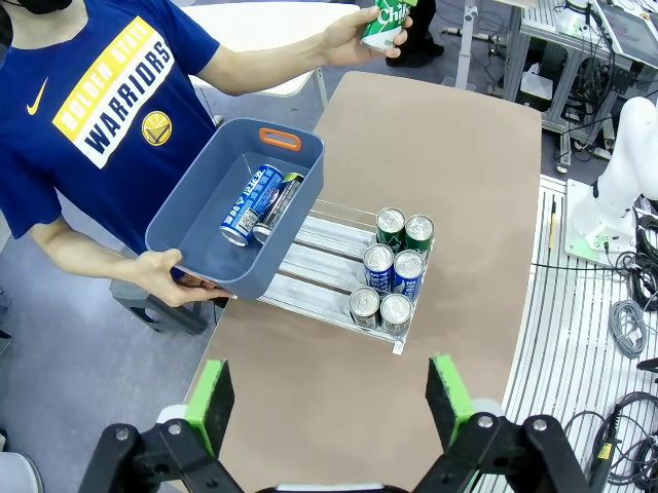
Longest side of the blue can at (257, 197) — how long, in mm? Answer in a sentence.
End to end, the blue can at (257, 197) spans about 137 mm.
